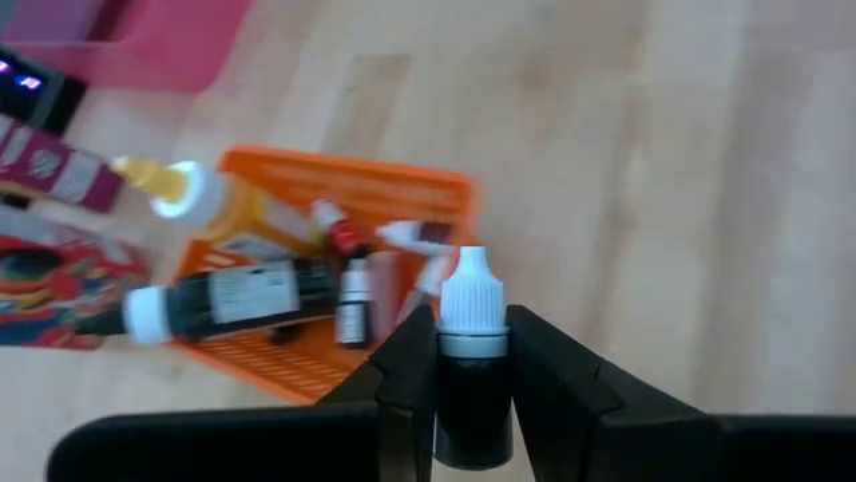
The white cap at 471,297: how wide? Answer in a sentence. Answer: My estimate is 1.3 cm.
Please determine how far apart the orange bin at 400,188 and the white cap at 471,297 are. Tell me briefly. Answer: Estimated: 12.4 cm.
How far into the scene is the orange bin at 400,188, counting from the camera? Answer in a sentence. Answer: I'd estimate 20.8 cm.
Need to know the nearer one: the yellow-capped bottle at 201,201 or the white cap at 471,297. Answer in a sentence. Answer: That would be the white cap.
